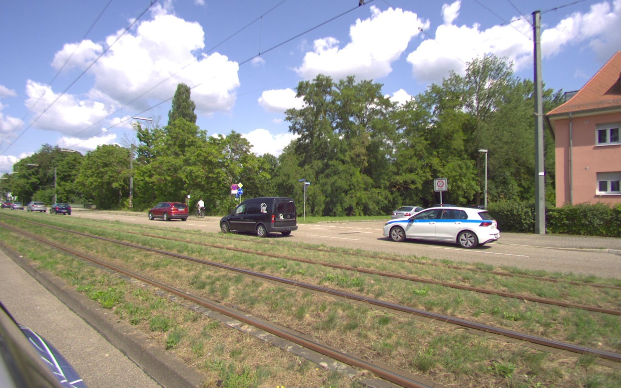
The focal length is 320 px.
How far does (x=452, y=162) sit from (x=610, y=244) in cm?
3213

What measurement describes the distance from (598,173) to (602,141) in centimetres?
189

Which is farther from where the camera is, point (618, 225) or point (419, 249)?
point (618, 225)

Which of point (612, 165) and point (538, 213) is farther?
point (612, 165)

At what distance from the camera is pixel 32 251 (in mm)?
8103

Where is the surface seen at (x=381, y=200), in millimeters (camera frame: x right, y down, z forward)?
(10070, 1008, 43119)

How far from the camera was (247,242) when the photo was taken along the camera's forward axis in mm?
10057

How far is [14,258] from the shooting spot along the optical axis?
796cm

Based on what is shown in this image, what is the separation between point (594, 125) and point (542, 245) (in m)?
12.3

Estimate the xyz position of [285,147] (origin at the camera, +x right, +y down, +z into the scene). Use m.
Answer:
(-4.91, -10.81, 79.32)

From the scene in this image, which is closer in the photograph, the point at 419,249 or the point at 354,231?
the point at 419,249

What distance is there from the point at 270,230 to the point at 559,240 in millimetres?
11883

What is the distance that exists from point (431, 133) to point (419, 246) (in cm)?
3708

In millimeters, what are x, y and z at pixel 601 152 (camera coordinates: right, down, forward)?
(17545, -2338, 19113)

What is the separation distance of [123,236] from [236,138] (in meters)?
26.0

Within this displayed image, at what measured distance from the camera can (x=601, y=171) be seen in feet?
63.3

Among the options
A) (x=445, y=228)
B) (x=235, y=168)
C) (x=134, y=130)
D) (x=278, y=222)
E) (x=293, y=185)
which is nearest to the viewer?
(x=445, y=228)

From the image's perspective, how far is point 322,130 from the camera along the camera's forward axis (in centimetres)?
3628

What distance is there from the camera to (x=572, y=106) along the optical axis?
19.8 metres

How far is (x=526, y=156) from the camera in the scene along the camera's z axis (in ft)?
141

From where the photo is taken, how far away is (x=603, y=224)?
1420cm

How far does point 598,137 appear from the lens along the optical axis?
19.5 meters

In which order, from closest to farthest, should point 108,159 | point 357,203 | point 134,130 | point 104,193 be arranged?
point 357,203 < point 134,130 < point 108,159 < point 104,193
